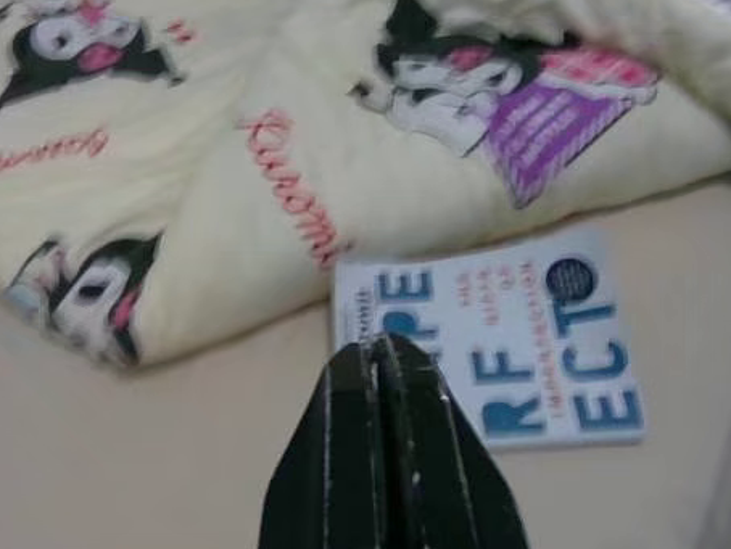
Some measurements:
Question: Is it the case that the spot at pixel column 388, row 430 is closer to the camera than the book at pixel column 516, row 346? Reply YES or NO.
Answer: YES

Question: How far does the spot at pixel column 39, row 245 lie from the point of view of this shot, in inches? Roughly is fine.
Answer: 21 in

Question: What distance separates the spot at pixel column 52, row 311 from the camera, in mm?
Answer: 495 mm

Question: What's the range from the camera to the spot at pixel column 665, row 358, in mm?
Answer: 489 mm

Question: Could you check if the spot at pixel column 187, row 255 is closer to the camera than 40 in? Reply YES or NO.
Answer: YES

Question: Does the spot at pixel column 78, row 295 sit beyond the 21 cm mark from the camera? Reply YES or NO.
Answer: YES

